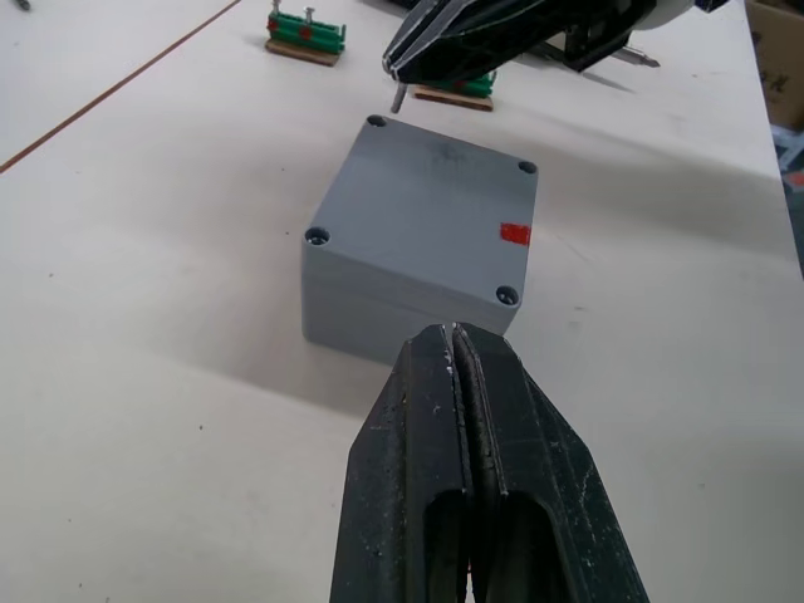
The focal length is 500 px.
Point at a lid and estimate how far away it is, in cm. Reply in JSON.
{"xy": [442, 221], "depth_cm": 16.6}
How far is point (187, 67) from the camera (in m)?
0.285
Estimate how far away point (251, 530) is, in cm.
14.9
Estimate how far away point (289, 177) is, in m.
0.244
